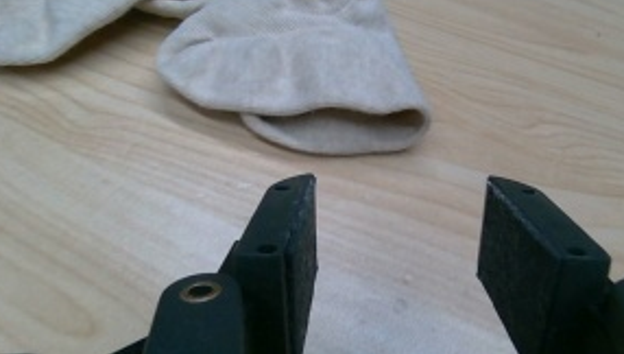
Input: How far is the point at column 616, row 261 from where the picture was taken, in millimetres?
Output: 157
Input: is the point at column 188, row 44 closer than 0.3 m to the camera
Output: Yes.
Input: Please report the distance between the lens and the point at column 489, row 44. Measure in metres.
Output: 0.238
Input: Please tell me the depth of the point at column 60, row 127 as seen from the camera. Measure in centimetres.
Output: 18.0
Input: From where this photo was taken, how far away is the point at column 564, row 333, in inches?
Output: 2.8
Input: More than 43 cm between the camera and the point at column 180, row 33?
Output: No.
